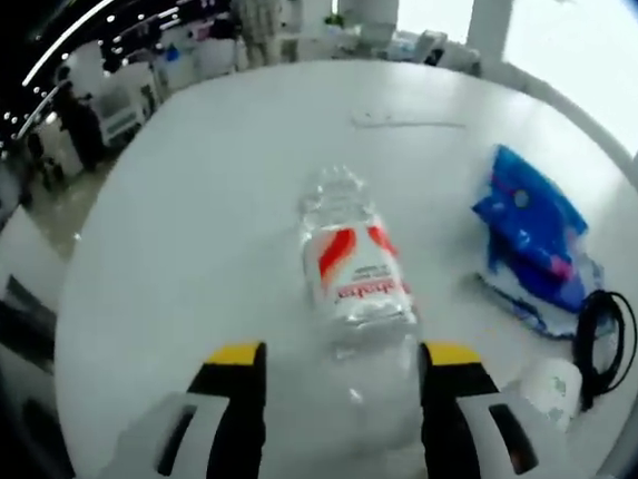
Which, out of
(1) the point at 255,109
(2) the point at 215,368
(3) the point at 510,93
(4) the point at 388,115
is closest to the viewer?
(2) the point at 215,368

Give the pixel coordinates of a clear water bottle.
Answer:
[357, 277]

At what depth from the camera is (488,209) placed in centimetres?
14.4

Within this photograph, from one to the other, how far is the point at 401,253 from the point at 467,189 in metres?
0.13

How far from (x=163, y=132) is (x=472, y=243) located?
1.782 ft

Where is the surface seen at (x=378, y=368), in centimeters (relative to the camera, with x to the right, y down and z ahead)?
(3.5, 7.8, 12.5)

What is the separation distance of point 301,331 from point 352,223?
7.6cm

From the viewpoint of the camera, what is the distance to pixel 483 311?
0.14 m

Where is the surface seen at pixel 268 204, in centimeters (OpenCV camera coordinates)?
(-4.7, -3.2, 21.5)

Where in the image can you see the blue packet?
(536, 233)

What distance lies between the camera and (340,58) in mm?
2115

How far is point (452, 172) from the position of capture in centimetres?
24.2

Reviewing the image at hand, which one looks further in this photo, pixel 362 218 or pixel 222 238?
pixel 222 238

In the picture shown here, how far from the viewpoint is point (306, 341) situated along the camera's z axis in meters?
0.14

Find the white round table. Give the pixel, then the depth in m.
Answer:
[196,205], 0.220 m

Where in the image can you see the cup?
[552, 389]

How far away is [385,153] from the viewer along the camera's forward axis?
26.3cm

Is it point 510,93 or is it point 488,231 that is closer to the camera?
point 488,231

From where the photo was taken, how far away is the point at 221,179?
24.4 cm

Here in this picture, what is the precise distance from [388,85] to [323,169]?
40.6 centimetres

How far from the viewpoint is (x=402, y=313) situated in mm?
96

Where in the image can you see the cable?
[602,333]
